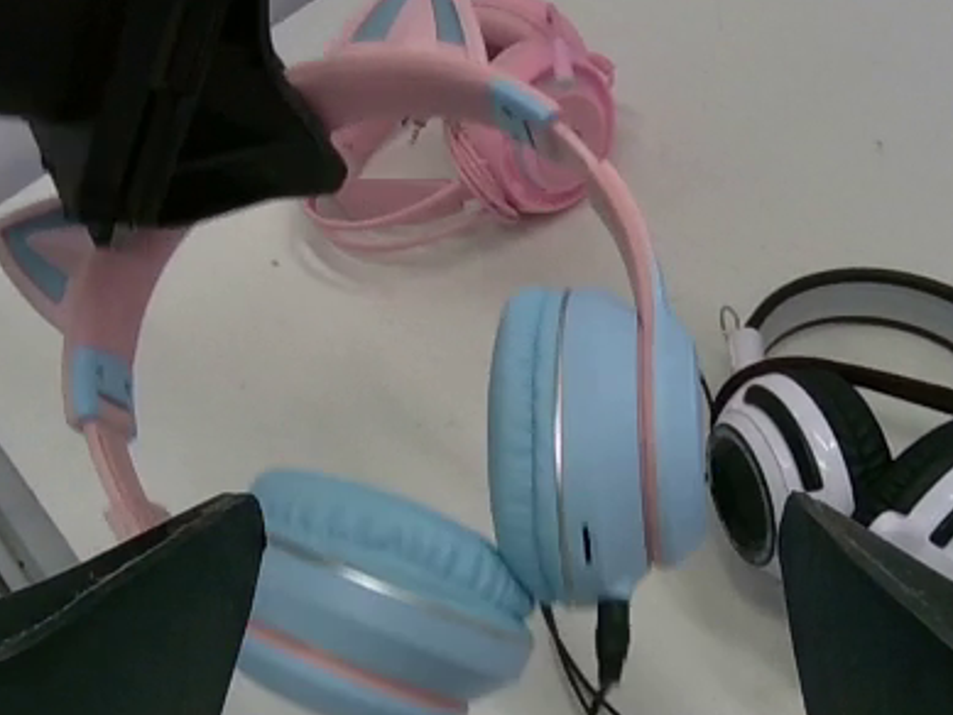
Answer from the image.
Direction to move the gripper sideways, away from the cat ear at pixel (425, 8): right.
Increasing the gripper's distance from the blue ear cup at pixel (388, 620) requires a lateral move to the right.
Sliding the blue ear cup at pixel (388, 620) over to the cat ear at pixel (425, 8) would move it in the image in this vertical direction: up.
